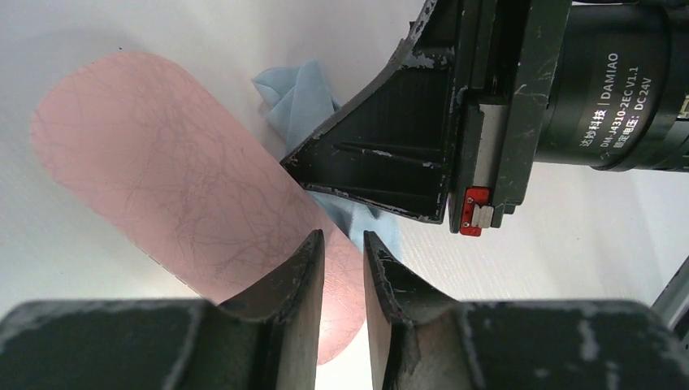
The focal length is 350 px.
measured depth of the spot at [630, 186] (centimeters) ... 31.8
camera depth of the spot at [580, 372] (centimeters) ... 3.0
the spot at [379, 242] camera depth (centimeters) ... 12.6
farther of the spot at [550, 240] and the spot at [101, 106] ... spot at [550, 240]
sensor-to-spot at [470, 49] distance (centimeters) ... 11.0
